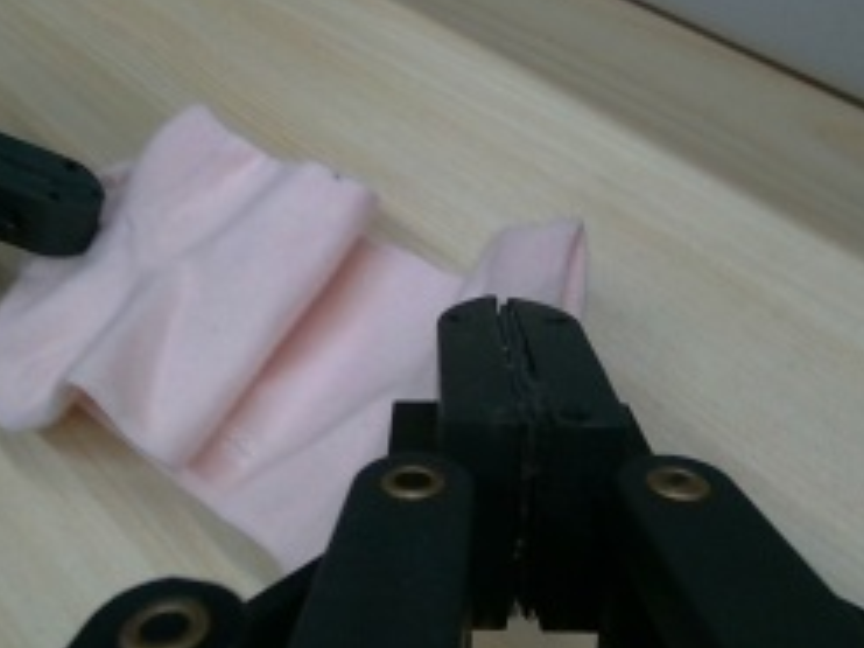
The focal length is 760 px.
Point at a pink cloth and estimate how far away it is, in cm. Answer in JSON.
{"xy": [232, 327], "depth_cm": 17.8}
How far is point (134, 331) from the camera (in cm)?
17.9
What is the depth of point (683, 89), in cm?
22.2
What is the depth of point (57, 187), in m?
0.20
